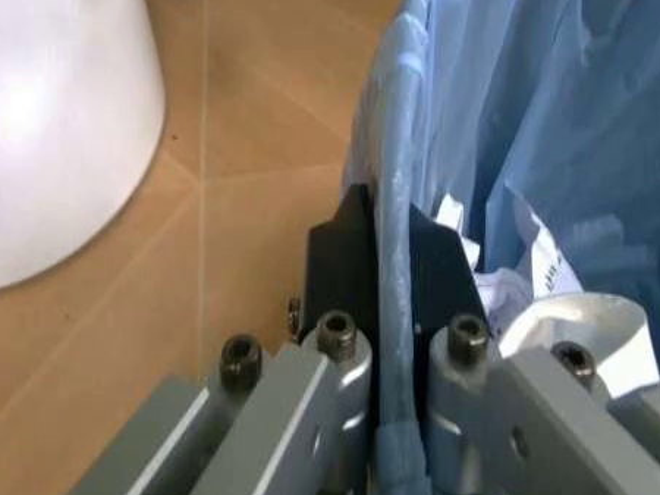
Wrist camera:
The z-distance from the camera to the spot at pixel column 590, row 253 is 24.3 centimeters.
The range from the camera to the spot at pixel column 527, row 232 is 23.6 centimeters.
The 3D distance between the spot at pixel column 590, row 253 and the spot at pixel column 267, row 406 comes to 22.1 centimeters.
Comparing the spot at pixel column 191, row 313 and the spot at pixel column 267, row 406, the more distant object is the spot at pixel column 191, row 313.
Of the spot at pixel column 266, row 157 and the spot at pixel column 52, row 216, the more distant from the viewpoint is the spot at pixel column 266, row 157.
The scene depth at the spot at pixel column 131, row 121 is 48.0 centimeters.
